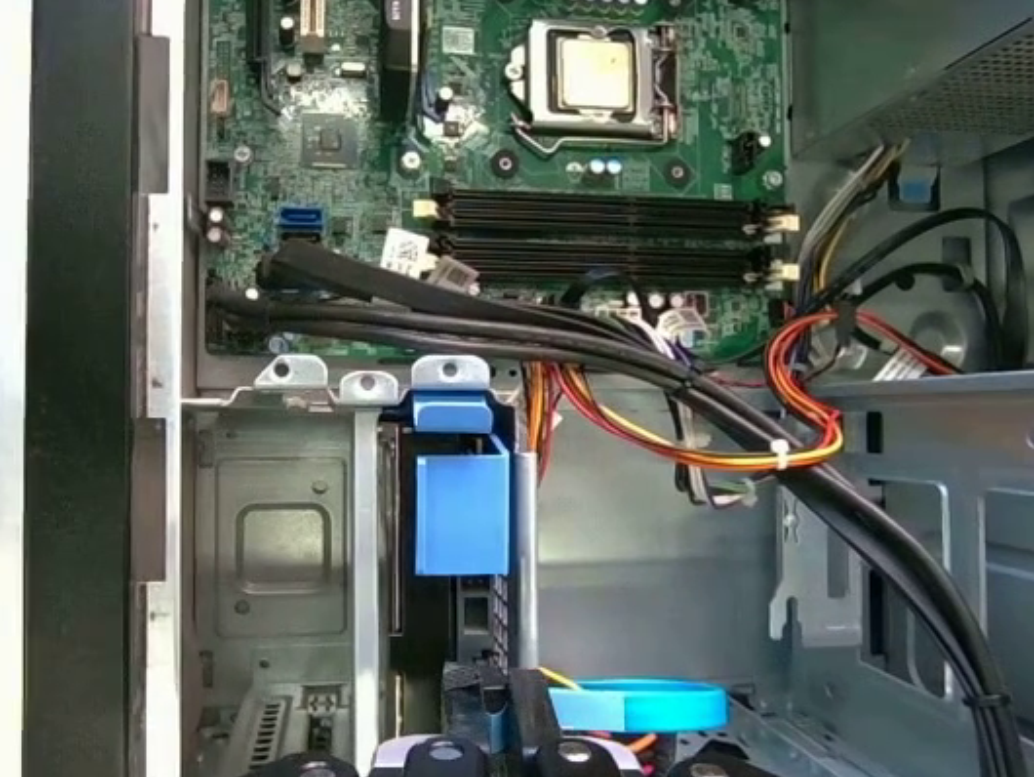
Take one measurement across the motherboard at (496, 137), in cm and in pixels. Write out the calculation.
Actual span ~ 24.5 cm
Opposite edges: (205, 137), (783, 137)
Span in pixels = 783 - 205 = 578 px
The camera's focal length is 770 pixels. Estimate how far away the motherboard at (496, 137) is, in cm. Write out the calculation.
Distance = focal length * actual span / span in pixels = 770 * 24.5 / 578 = 32.6 cm
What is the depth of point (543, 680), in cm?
14.8
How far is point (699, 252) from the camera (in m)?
0.323
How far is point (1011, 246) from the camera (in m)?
0.301
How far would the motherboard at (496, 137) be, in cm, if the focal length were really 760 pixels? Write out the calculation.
Distance = focal length * actual span / span in pixels = 760 * 24.5 / 578 = 32.2 cm
